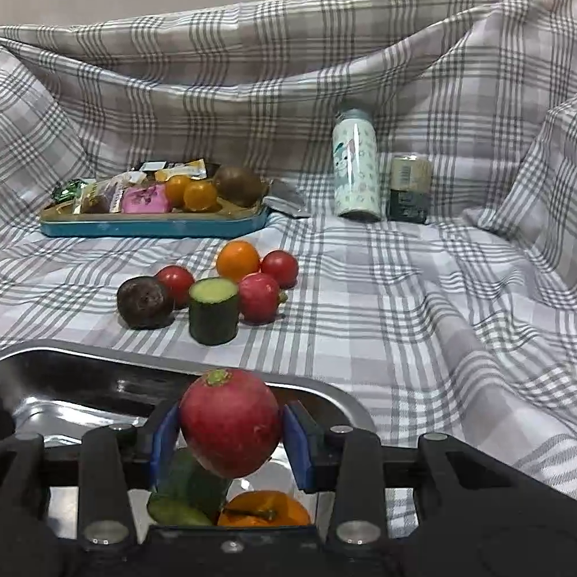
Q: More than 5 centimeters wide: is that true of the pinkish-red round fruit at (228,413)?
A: no
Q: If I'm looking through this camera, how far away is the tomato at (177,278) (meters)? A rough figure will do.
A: 0.35
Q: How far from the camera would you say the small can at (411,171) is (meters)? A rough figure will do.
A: 0.53
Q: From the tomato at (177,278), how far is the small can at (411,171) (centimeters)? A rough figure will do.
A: 37
